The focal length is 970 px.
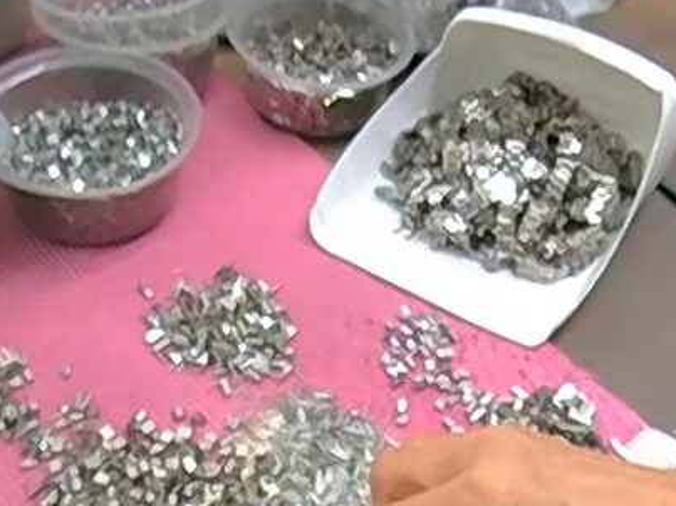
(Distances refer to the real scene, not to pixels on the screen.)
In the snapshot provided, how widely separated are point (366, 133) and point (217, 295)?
0.454 feet

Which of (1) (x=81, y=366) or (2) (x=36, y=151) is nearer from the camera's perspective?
(1) (x=81, y=366)

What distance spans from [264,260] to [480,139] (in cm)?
14.0

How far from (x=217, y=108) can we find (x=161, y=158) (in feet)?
0.374

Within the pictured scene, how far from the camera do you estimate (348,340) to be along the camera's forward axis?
1.564ft

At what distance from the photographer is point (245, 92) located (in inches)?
24.05

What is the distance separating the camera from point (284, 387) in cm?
45.7

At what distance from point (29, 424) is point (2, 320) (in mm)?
66

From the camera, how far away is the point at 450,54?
0.585 meters

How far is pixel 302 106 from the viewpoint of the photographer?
0.572 m

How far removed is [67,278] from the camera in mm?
500

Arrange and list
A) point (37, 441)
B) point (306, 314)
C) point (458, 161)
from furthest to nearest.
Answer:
point (458, 161)
point (306, 314)
point (37, 441)

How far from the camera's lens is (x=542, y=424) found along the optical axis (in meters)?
0.441

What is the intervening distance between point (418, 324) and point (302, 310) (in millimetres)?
58

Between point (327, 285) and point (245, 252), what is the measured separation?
4.8cm

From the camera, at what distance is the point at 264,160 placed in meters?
0.568

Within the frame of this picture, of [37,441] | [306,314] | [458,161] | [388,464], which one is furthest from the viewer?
[458,161]

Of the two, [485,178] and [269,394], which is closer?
[269,394]

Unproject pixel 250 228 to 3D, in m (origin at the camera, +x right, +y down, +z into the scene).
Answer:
(-0.047, -0.013, 0.526)

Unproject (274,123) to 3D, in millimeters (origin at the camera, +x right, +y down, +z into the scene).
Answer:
(-39, -79, 589)

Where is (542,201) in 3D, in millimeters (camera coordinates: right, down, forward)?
(111, -28, 527)

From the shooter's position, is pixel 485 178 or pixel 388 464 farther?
pixel 485 178

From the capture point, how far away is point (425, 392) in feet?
1.495
